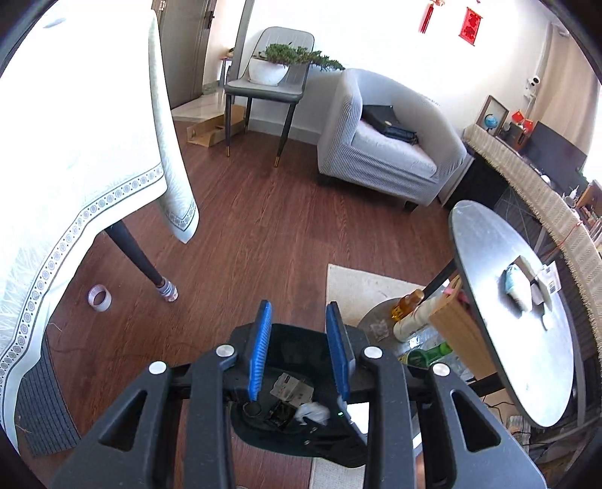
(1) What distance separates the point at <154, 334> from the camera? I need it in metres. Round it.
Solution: Estimated at 0.55 m.
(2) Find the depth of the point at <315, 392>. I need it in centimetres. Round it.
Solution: Depth: 55 cm.
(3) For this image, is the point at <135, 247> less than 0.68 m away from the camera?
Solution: Yes
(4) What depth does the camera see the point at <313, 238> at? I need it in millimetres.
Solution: I'd estimate 951 mm.
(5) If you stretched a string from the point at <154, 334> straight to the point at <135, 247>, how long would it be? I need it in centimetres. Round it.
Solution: The distance is about 29 cm.
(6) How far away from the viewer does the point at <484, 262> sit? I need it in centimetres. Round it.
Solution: 25 cm, roughly.
